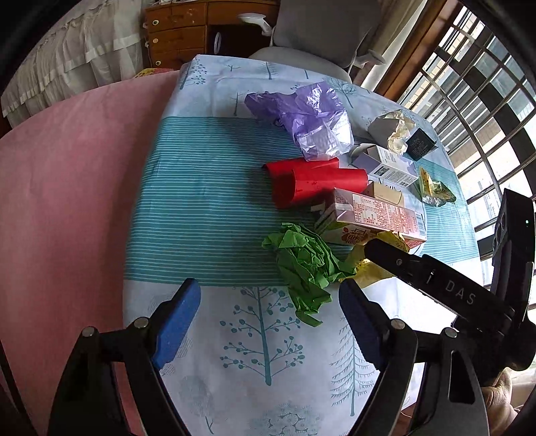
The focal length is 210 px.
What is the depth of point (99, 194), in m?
0.32
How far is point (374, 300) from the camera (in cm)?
21.2
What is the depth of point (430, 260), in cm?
9.5
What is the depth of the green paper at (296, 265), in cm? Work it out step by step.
Actual size ~ 8.0 cm
Edge pixels: (265, 238), (331, 297)
Size in the image = sqrt((331 - 265)**2 + (297 - 238)**2) = 89 px
Depth = focal length * actual size / size in the image = 210 * 8.0 / 89 = 18.9 cm
